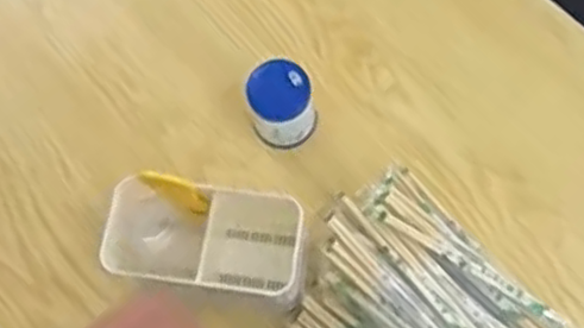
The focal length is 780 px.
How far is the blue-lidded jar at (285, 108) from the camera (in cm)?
70.8
